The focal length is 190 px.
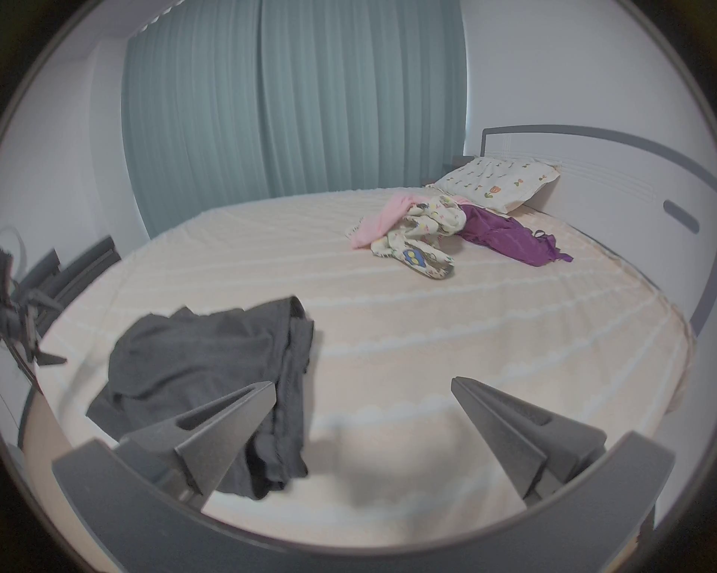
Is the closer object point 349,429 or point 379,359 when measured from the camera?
point 349,429

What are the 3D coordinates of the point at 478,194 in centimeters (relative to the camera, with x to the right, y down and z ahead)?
(54.3, -41.9, 73.7)

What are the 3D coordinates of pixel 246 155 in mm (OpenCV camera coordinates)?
(-900, -1061, 1240)

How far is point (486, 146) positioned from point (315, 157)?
4.027ft

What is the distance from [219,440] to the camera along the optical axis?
0.150 feet

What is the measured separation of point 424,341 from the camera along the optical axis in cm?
20.8

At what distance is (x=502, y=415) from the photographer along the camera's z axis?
52 millimetres

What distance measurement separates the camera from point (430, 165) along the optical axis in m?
1.410

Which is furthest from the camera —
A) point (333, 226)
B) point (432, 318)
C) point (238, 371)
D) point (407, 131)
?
point (407, 131)

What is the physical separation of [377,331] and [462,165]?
61.44 inches

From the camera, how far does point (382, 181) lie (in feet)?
4.744

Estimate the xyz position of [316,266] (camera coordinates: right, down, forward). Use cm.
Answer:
(-7.8, -3.8, 35.7)

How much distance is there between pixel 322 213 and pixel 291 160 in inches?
40.74

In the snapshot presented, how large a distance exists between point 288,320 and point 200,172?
1.993 meters

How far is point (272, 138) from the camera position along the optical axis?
1.190 m

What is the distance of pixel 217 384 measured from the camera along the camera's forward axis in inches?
5.80

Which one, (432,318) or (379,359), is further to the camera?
(432,318)

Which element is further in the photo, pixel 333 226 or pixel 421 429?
pixel 333 226

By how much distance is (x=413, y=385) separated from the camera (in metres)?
0.166

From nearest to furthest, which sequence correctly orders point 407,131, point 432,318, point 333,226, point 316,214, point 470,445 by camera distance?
point 470,445, point 432,318, point 333,226, point 316,214, point 407,131

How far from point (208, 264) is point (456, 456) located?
1.847ft

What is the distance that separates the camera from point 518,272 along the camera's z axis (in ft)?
1.020

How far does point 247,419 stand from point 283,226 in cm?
60.5
